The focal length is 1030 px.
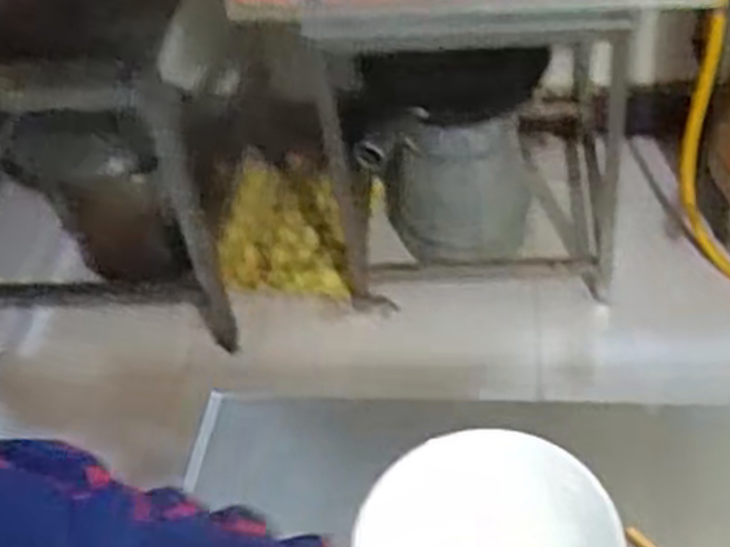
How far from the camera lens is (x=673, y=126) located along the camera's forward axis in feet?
7.02

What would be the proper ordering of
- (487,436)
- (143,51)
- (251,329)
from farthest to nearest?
(251,329) → (143,51) → (487,436)

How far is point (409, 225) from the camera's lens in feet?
6.84

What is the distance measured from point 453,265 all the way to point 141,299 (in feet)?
1.81

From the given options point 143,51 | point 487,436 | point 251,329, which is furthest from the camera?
point 251,329

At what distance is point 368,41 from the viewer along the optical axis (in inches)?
58.06

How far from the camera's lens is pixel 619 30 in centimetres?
141.7

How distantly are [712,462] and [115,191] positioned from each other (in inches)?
52.09

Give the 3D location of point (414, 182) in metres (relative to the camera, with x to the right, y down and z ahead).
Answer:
(0.098, -0.175, 1.945)

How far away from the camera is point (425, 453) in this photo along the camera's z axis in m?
0.66

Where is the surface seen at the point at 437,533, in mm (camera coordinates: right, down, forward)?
(48, 158, 654)

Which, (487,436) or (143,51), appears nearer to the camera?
(487,436)

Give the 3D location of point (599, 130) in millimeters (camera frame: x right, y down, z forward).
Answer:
(492, -298, 2095)

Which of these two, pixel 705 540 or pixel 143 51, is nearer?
pixel 705 540

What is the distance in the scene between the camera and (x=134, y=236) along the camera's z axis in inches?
73.14

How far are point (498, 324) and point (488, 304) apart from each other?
0.134 ft

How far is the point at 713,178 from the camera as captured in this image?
6.193ft

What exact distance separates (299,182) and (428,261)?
0.31 meters

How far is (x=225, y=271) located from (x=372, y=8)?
66.9 centimetres

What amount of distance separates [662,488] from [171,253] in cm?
128.1

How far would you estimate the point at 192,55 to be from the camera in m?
2.04

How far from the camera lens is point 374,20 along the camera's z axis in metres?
1.45
